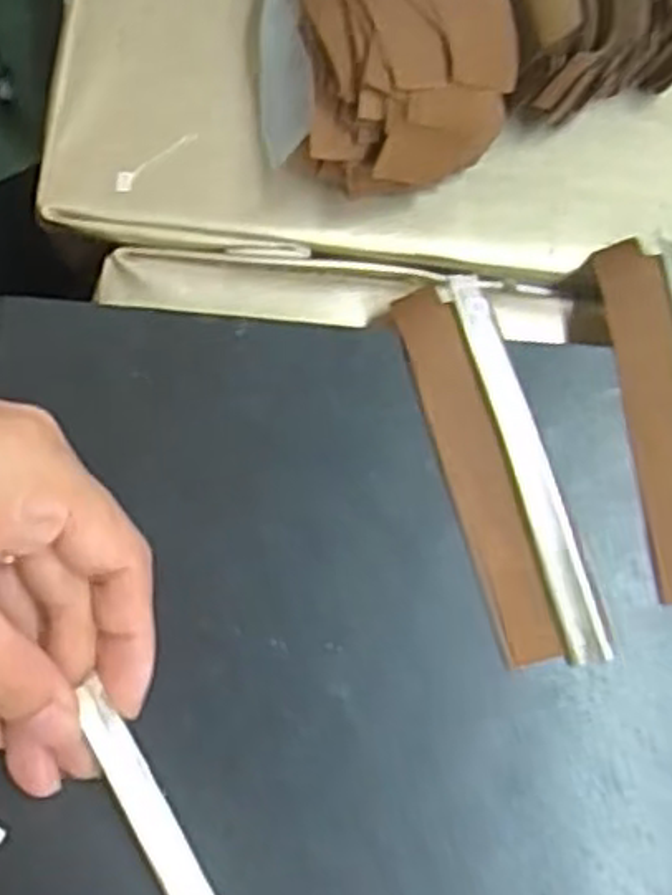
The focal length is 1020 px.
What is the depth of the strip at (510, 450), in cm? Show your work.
Edges: (436, 287), (565, 659)
Actual span ≈ 11.9 cm
Span in pixels = √((565 − 436)² + (659 − 287)²) = 394 px
Depth = focal length × actual span ÷ span in pixels = 1020 × 11.9 ÷ 394 = 30.8 cm
